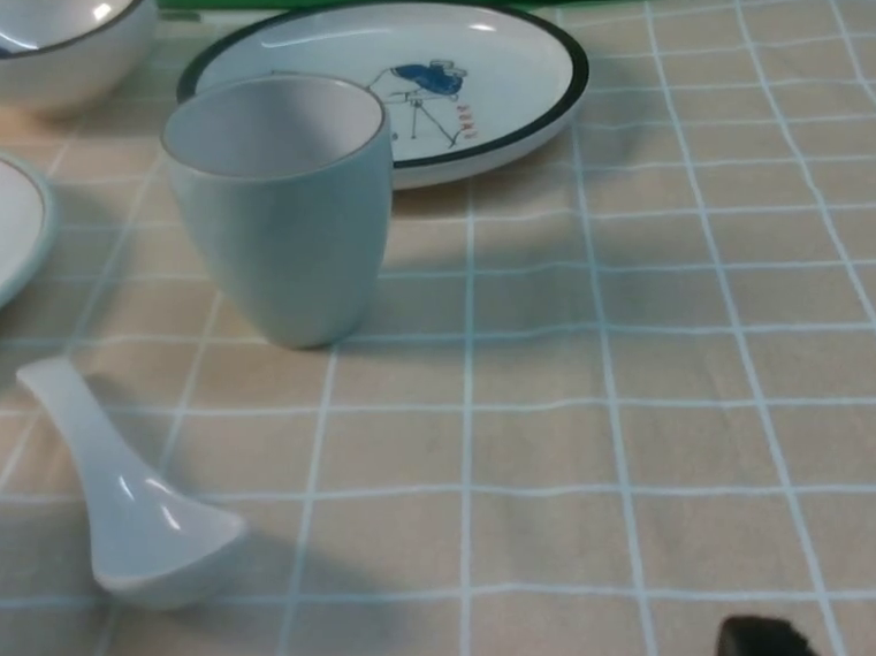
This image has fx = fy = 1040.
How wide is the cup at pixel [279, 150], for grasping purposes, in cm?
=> Approximately 6.7 cm.
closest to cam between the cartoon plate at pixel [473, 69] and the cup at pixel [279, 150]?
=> The cup, it seems.
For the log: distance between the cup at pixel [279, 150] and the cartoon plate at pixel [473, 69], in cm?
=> roughly 18.6 cm
